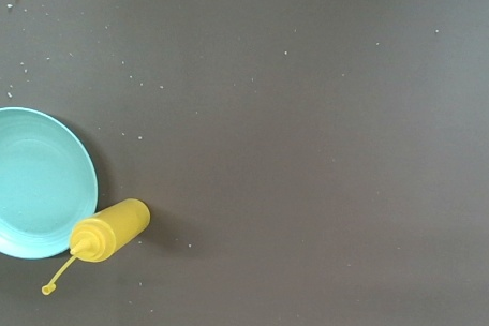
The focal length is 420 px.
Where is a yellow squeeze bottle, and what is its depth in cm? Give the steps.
Position in the image: (98, 236)
Edges: (78, 223), (101, 260)
Size in pixels = sqrt((101 - 78)^2 + (260 - 223)^2) = 44 px
Real size ≈ 4.4 cm
Depth = focal length * real size / size in pixels = 420 * 4.4 / 44 = 42.0 cm
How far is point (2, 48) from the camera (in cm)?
52.7
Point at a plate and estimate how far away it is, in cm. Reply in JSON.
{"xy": [21, 171], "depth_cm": 55.3}
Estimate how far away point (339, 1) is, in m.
0.50
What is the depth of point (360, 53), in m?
0.51
